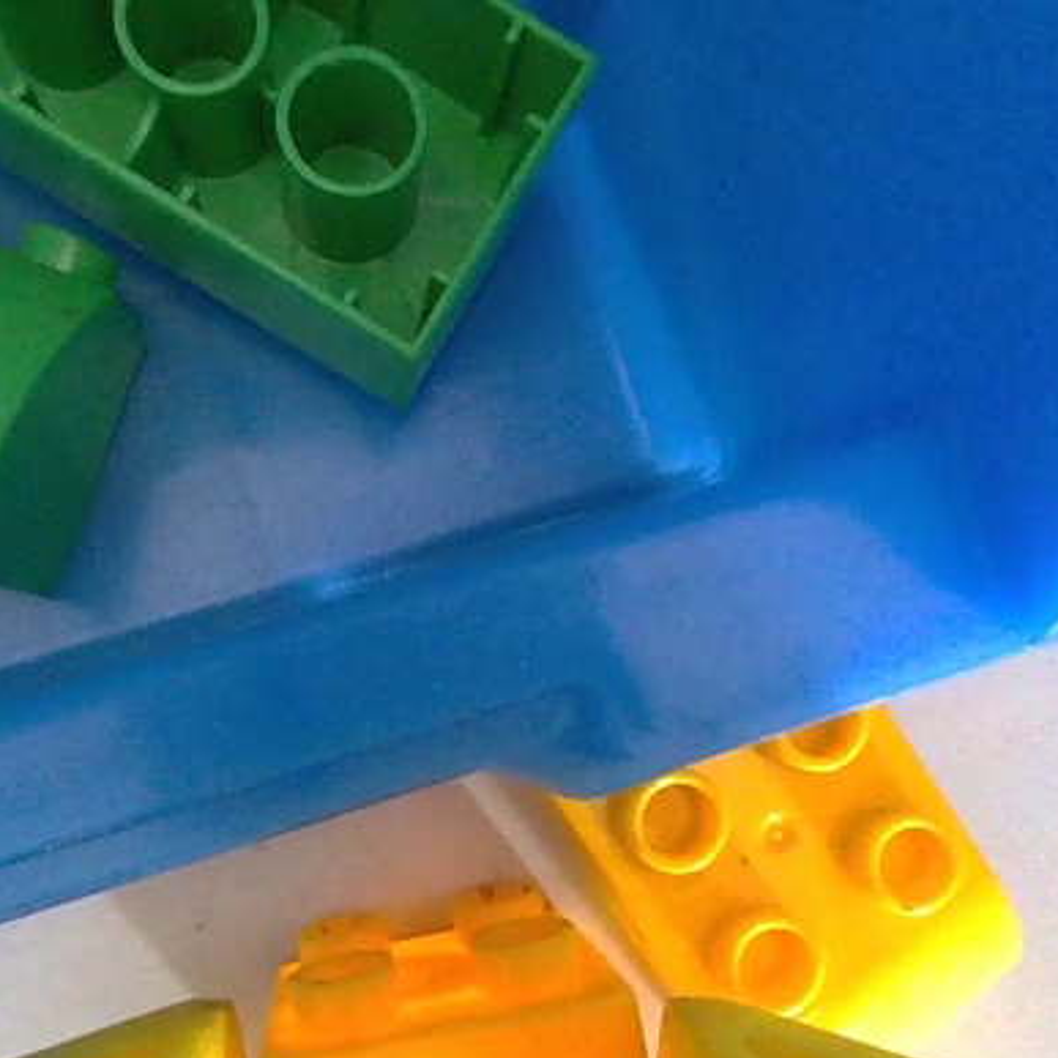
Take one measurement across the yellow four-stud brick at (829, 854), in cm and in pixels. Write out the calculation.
Physical span: about 3.2 cm
Edge pixels: (654, 968), (936, 786)
Span in the image = sqrt((936 - 654)^2 + (968 - 786)^2) = 336 px
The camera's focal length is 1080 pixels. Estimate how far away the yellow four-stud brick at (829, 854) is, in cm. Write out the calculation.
Depth = focal length * physical span / span in the image = 1080 * 3.2 / 336 = 10.3 cm
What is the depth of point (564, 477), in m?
0.12
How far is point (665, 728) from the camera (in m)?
0.06
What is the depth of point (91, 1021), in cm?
11.4
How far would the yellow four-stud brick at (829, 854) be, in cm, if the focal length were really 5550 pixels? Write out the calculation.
Depth = focal length * physical span / span in the image = 5550 * 3.2 / 336 = 52.9 cm
